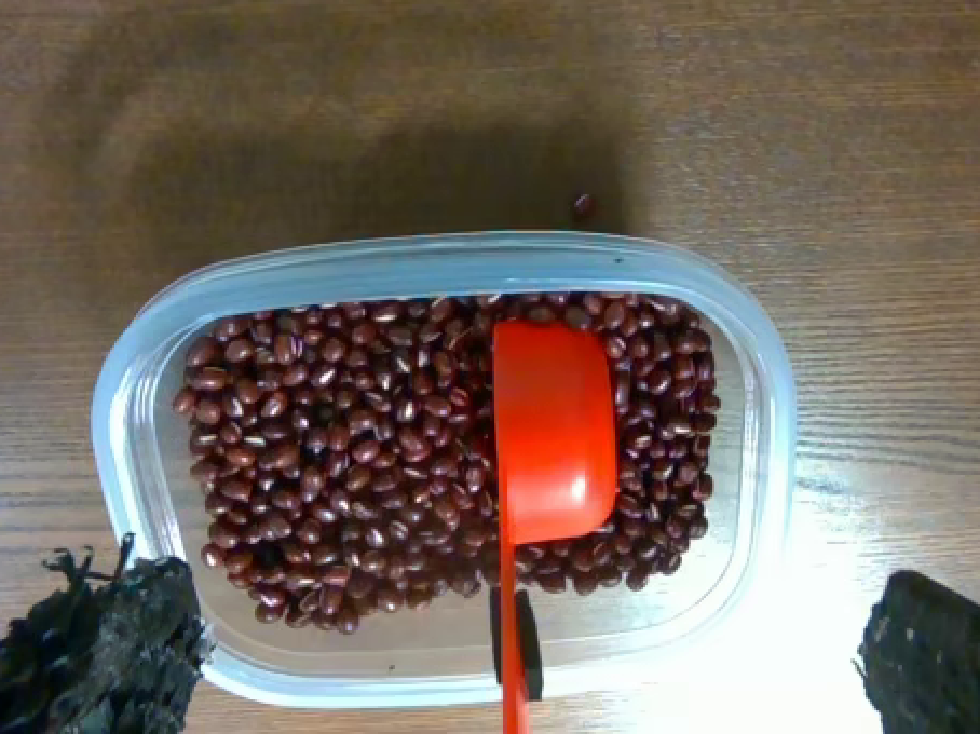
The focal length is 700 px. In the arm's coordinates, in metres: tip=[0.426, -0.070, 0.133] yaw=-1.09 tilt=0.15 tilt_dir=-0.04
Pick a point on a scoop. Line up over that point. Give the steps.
Scoop: at (553, 391)
Spot straight below the gripper: (521, 393)
Error right in the picture ≈ 0.008 m
Error up in the picture ≈ 0.000 m
Picture right, in the arm's axes = (cos(yaw), sin(yaw)) = (cos(-1.09), sin(-1.09)) = (0.462, -0.887)
Picture up, in the arm's axes = (-sin(yaw), cos(yaw)) = (0.887, 0.462)
Move = error right × picture right + error up × picture up = 0.008 × (0.462, -0.887) + 0.000 × (0.887, 0.462) = (0.004, -0.007) m
New position = tip + move = (0.426, -0.070) + (0.004, -0.007) = (0.430, -0.077) m
Distance to move = √(0.004² + (-0.007)²) = 0.008 m
Lined up already (within 0.02 m)? 0.008 < 0.02, so yes
